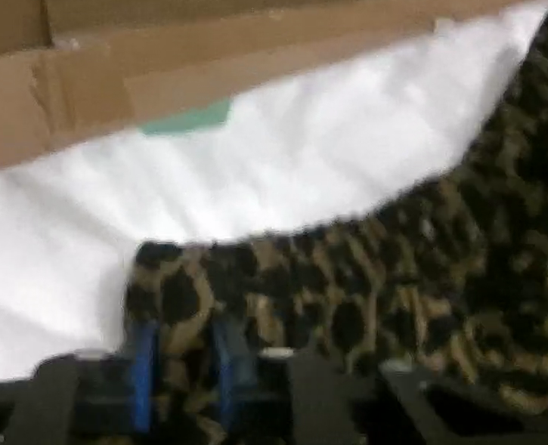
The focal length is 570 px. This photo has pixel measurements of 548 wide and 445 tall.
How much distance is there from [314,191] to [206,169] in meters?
0.048

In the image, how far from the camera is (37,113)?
0.256 meters

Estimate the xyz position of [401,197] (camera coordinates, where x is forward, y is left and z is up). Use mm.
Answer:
(249, -58, 11)

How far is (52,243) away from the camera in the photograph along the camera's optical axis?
0.204 m

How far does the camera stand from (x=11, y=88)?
0.263 metres

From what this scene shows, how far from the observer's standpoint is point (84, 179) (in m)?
0.225

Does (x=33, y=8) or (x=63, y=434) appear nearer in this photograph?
(x=63, y=434)

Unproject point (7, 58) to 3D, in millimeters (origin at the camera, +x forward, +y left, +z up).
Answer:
(275, 146, 91)

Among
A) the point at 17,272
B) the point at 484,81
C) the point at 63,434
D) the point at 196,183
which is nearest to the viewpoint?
the point at 63,434

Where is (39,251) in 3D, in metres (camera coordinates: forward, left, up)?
(0.202, 0.090, -0.012)

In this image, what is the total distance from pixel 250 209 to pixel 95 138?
0.258 ft

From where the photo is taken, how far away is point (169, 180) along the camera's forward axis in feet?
0.766

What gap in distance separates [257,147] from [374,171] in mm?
56

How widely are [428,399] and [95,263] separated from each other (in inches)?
5.89

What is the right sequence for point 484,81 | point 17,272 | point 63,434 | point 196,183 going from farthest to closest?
1. point 484,81
2. point 196,183
3. point 17,272
4. point 63,434

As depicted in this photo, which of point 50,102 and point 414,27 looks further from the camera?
point 414,27

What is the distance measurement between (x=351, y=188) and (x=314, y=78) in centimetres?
7.0

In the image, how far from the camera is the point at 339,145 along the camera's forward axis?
0.866 feet

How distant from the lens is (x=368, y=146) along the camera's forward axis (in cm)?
26.7

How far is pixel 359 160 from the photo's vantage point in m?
0.261

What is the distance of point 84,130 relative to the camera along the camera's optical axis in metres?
0.250

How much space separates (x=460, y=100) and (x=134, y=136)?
18.0cm

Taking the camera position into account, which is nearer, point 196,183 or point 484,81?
point 196,183
